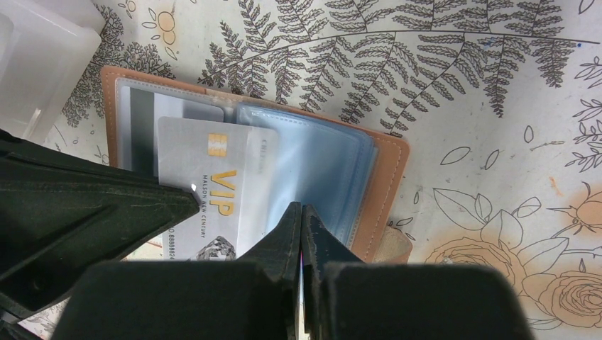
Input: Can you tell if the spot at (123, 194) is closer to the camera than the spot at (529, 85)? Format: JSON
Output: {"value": false}
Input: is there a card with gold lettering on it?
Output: yes, there is
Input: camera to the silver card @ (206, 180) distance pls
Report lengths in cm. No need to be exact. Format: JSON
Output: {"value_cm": 15}
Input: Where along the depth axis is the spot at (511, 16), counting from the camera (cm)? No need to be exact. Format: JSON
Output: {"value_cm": 11}
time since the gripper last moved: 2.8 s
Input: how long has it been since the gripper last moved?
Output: it's been 2.8 s since the gripper last moved.
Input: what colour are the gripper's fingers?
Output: black
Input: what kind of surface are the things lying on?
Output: they're on a pale surface printed with ferns and flowers.
